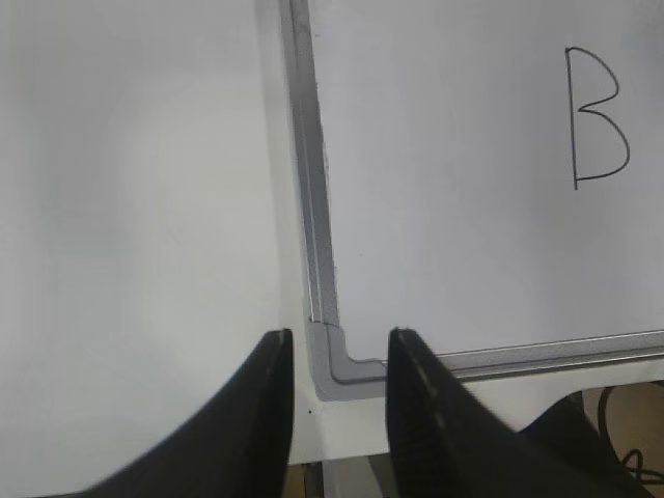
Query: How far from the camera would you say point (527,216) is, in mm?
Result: 366 mm
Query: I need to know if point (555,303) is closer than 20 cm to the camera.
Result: no
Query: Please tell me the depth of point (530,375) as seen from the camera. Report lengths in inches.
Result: 14.7 in
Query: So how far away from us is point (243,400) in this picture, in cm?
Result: 8.5 cm
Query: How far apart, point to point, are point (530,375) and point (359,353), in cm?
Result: 12.7 cm
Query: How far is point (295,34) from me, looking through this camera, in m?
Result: 0.350 m
